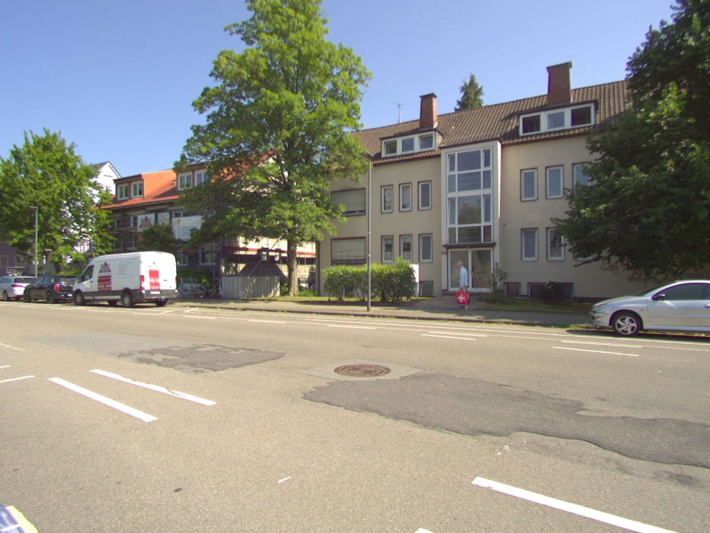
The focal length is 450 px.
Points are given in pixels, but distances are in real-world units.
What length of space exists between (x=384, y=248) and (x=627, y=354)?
719 inches

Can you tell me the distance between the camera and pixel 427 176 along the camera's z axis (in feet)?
80.6

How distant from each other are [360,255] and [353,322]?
41.5 ft

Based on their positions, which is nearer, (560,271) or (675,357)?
(675,357)

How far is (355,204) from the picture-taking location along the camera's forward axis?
87.8 feet

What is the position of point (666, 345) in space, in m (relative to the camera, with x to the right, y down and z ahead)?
(6.33, 1.57, 9.54)

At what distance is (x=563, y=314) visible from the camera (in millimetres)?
15911

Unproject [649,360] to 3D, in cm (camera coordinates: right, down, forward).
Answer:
(481, 149, 765)

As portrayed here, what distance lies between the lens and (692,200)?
13.5m

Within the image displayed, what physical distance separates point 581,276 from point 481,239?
16.9ft

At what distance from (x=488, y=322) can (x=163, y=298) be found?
14242 millimetres

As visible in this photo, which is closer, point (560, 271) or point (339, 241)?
point (560, 271)

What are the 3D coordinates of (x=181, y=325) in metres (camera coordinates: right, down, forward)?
(-5.09, 1.68, 12.94)

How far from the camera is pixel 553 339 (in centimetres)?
1009

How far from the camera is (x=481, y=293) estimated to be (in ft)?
65.3

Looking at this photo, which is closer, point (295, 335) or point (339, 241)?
point (295, 335)

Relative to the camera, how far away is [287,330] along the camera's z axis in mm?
11544

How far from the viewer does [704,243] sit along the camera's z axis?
15.2 meters

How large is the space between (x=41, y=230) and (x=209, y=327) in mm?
26669

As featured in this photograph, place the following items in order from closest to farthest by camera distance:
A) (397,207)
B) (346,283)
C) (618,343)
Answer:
(618,343), (346,283), (397,207)

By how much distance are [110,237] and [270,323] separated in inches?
1219

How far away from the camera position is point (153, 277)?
1983 cm

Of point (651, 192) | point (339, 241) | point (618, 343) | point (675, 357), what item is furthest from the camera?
point (339, 241)
